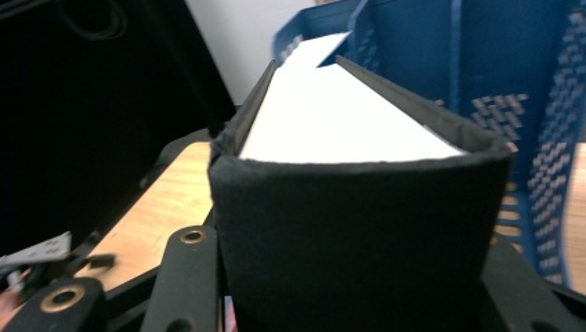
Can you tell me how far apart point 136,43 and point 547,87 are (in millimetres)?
1736

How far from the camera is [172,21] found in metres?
1.471

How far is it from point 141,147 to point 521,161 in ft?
5.713

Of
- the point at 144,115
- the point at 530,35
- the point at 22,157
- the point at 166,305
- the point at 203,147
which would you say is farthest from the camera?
the point at 144,115

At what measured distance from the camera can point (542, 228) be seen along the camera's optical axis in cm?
30.1

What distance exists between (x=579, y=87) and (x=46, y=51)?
5.365 ft

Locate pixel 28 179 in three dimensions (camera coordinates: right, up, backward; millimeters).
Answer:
(-1083, -55, -1223)

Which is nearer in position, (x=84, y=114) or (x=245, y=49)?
(x=84, y=114)

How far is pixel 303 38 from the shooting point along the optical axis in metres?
0.356

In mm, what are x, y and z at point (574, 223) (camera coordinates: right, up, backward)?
(319, -65, -337)

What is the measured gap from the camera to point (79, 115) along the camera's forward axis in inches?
53.90

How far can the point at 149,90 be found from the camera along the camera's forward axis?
5.439 ft

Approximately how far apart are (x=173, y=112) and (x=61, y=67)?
605mm

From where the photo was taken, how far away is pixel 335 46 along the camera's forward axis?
1.006 feet

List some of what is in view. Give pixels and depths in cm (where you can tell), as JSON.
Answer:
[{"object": "file rack", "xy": [477, 76], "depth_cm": 31.9}, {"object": "black book", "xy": [360, 228]}]

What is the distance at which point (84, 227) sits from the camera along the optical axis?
1.475 metres

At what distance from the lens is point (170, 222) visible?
0.580 m

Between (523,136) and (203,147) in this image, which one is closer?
(523,136)
